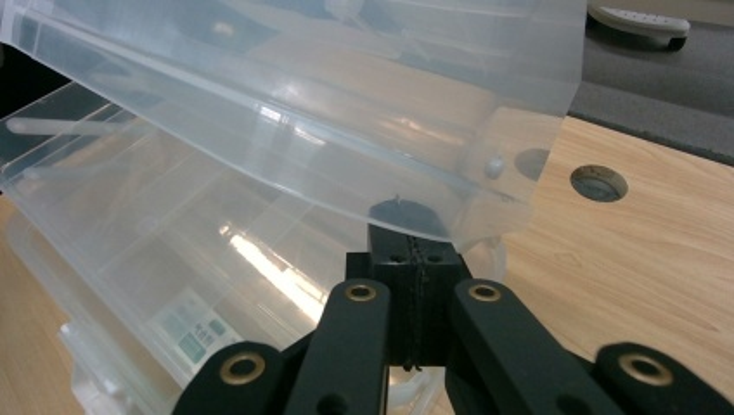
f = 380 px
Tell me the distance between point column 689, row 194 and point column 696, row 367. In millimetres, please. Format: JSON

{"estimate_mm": 167}

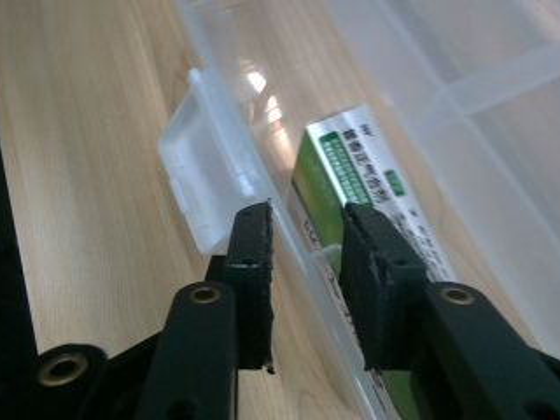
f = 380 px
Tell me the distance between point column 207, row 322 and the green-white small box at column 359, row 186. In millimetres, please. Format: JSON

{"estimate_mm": 104}

